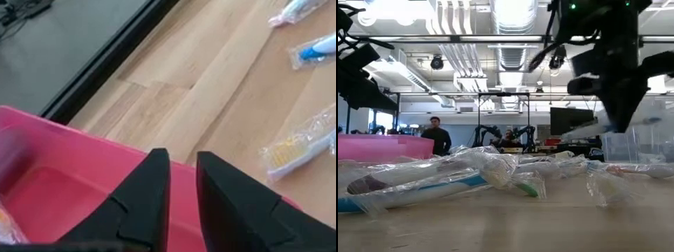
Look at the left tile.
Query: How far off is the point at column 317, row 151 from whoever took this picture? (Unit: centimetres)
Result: It's about 21.8 centimetres away.
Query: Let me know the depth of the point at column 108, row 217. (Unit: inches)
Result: 2.7 inches.
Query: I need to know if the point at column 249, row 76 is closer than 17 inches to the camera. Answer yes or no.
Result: Yes.
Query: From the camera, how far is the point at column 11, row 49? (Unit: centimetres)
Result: About 226.6 centimetres from the camera.
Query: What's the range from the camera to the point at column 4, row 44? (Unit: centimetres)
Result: It's 235.0 centimetres away.
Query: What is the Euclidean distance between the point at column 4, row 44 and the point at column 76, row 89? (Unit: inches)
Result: About 90.0 inches, straight-line.
